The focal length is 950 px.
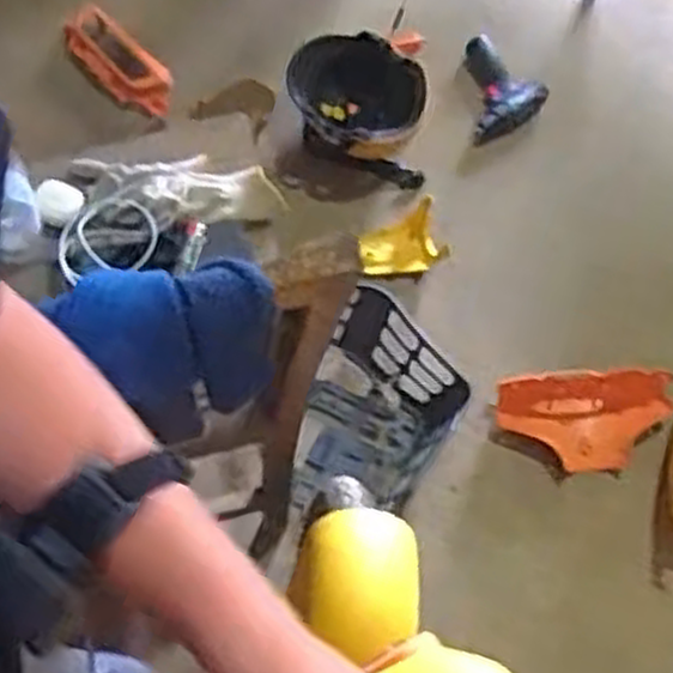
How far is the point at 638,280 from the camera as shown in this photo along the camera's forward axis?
1.64m

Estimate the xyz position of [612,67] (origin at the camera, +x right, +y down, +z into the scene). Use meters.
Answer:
(0.605, -0.589, 2.033)

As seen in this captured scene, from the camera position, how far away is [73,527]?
0.47 metres

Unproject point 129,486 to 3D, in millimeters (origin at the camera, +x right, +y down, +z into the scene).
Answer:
(-99, 72, 465)

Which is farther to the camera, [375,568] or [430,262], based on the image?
[430,262]

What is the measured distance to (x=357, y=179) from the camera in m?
1.76

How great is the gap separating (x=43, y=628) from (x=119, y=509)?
0.07 meters

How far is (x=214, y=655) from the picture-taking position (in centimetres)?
47.1

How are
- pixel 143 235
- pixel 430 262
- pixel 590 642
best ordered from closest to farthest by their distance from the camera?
pixel 143 235
pixel 590 642
pixel 430 262

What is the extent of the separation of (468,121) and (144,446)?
151.9 cm

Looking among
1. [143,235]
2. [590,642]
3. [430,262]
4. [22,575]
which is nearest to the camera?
[22,575]

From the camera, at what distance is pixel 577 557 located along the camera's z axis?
1535 millimetres

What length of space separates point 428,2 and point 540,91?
0.44m

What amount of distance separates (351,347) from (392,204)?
0.30 meters

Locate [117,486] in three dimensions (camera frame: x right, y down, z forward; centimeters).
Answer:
(-10.4, 7.2, 46.4)

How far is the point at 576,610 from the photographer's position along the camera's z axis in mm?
1511

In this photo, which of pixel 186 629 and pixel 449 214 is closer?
pixel 186 629

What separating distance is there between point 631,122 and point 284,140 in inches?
26.16

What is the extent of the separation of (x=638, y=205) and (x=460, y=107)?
0.42m

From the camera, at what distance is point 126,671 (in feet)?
4.34

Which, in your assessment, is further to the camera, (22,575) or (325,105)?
(325,105)

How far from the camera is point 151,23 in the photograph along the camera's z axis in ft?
6.83

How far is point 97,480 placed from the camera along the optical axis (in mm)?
464
